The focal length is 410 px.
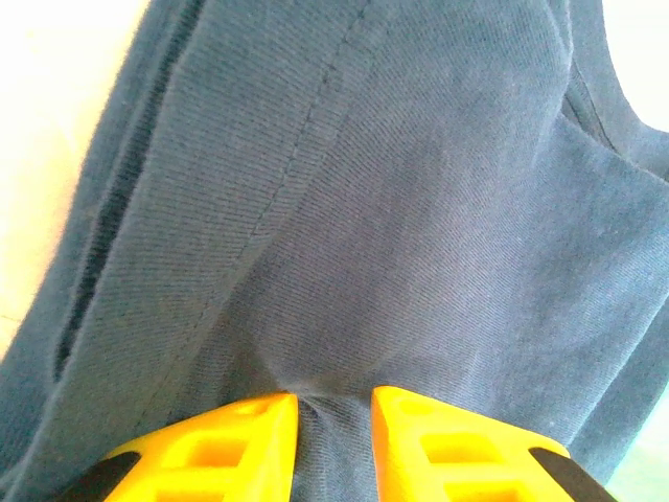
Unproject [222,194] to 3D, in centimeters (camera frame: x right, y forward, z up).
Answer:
(-1.6, 6.3, 0.9)

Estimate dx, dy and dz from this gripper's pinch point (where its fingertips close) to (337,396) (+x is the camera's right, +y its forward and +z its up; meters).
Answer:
(0.001, 0.001, 0.002)

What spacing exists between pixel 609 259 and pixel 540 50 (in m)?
0.072

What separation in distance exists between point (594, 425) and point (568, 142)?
0.113 meters

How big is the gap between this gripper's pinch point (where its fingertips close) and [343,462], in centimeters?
1.4

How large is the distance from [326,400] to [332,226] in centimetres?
4.0

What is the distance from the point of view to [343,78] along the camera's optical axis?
0.233 ft

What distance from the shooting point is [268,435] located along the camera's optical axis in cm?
6.8

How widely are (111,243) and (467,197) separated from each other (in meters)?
0.077

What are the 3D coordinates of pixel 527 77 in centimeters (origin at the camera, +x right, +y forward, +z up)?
(4.8, 9.9, 4.2)

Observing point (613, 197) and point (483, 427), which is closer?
point (483, 427)

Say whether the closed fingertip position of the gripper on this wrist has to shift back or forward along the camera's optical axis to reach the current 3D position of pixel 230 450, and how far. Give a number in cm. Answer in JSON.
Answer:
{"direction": "back", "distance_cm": 2.3}

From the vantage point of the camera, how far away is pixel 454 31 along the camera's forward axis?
85 mm

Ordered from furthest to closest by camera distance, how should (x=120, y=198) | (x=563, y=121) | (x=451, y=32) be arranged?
(x=563, y=121) → (x=451, y=32) → (x=120, y=198)

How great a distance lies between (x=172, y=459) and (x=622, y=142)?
6.05 inches

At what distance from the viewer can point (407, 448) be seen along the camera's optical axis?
0.210ft

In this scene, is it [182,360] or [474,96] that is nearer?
[182,360]

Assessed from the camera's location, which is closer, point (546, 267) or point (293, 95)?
point (293, 95)

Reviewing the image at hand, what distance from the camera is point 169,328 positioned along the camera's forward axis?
0.213 feet

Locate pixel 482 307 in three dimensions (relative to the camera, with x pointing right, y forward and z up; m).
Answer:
(0.042, 0.112, -0.015)

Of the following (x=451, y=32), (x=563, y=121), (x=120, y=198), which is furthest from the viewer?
(x=563, y=121)

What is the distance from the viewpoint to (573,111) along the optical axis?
12.0 centimetres

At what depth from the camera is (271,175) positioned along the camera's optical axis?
68 mm

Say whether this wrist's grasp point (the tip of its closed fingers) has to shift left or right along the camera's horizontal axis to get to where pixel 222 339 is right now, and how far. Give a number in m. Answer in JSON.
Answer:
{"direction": "left", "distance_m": 0.021}

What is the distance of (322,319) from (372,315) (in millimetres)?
12

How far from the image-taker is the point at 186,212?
0.198 feet

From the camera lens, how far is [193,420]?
0.238 ft
